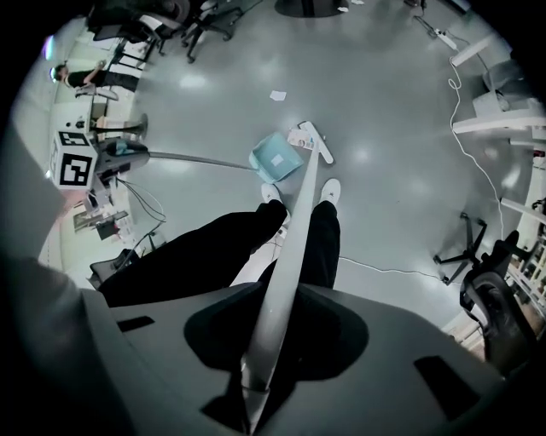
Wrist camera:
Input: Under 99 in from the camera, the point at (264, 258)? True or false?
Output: true
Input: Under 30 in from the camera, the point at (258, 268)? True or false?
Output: false
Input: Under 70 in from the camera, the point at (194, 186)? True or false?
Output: true
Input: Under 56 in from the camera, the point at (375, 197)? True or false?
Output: true
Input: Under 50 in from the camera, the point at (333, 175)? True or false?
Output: true
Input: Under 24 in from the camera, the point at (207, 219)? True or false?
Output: false
